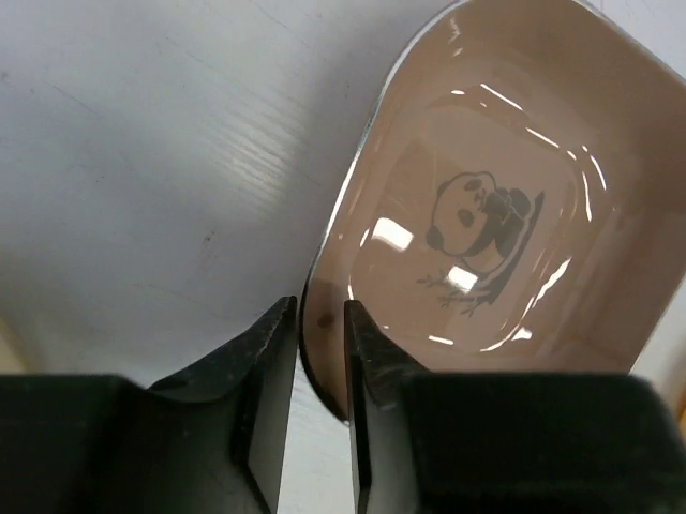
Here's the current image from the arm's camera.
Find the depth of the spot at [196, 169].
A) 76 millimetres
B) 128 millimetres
B

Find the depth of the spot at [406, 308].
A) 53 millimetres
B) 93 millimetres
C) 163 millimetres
C

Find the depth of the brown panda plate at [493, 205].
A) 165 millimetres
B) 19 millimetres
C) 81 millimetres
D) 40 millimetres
A

